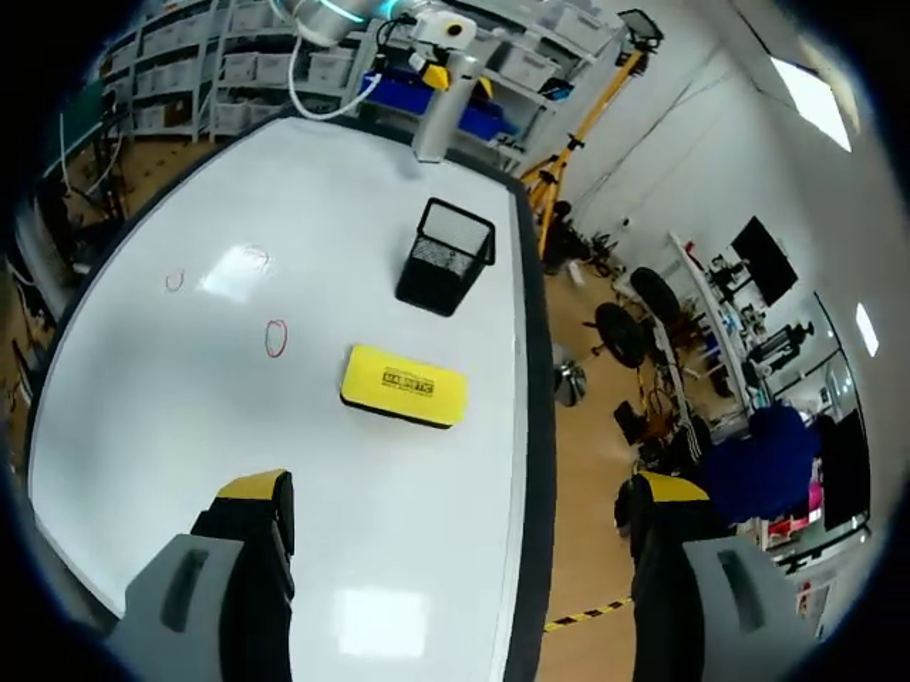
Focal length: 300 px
Work out how long the basket is. I need it in cm. Digits only. Answer: 11.9
To pick up the basket, how wide is it across? I need it in cm. Digits only. Answer: 6.9
How far into the scene is the eraser, counting from the camera? I need it in cm. Digits only. Answer: 25.2
Find the depth of the basket. I need it in cm. Digits only. Answer: 27.2
